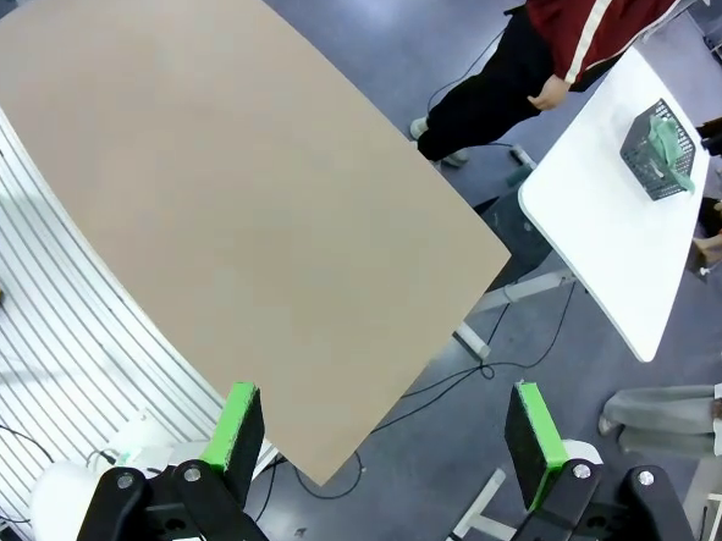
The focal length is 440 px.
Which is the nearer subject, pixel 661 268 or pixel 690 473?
pixel 661 268

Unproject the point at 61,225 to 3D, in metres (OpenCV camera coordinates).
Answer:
(-0.603, -0.092, 0.744)

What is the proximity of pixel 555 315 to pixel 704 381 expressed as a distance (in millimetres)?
1678

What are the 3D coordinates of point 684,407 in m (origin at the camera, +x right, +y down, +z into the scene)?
(1.417, 0.599, 1.501)

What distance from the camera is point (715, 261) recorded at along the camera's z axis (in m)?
2.603

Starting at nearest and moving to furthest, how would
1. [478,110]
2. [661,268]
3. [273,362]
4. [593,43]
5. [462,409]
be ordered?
[273,362], [593,43], [661,268], [478,110], [462,409]

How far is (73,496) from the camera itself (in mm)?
321

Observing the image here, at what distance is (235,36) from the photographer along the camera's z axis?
2.673ft

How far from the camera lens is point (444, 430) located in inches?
67.00

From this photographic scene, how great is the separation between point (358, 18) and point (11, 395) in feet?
7.370

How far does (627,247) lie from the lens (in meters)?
1.063

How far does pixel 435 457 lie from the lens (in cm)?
165.8

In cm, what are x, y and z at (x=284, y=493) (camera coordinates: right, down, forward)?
(-28.3, 80.9, 144.7)

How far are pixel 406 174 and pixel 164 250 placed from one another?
1.576 ft

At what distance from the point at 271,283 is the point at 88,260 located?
0.389 meters

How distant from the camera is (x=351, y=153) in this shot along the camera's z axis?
834 mm

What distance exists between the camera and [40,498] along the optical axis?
316 mm

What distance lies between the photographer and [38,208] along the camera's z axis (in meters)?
0.732

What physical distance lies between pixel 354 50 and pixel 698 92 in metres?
4.279

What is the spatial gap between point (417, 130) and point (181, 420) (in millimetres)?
1651

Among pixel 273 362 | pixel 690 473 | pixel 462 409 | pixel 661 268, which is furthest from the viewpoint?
pixel 690 473

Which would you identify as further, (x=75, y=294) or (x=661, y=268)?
(x=661, y=268)
